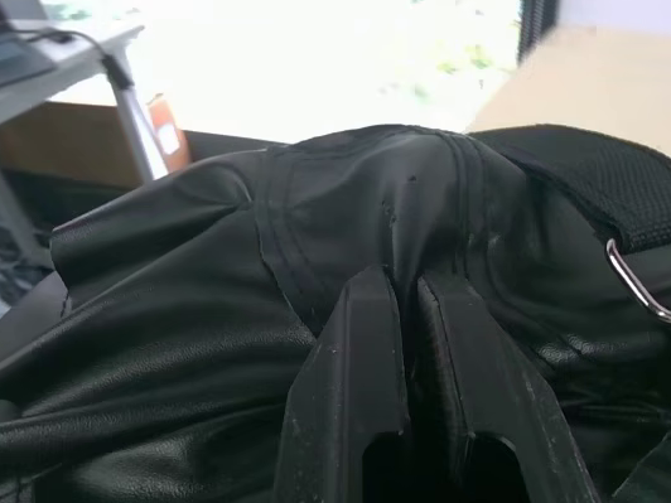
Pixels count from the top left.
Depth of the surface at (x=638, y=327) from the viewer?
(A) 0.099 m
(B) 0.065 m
A

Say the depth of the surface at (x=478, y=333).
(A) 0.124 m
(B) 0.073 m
B

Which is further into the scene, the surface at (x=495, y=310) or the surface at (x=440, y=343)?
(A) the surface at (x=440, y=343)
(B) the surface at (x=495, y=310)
B

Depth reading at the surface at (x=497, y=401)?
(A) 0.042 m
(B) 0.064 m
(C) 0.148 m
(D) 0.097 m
B

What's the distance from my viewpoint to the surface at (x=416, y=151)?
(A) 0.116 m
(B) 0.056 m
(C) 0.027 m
A

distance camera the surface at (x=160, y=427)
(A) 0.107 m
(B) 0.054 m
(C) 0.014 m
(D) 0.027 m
A

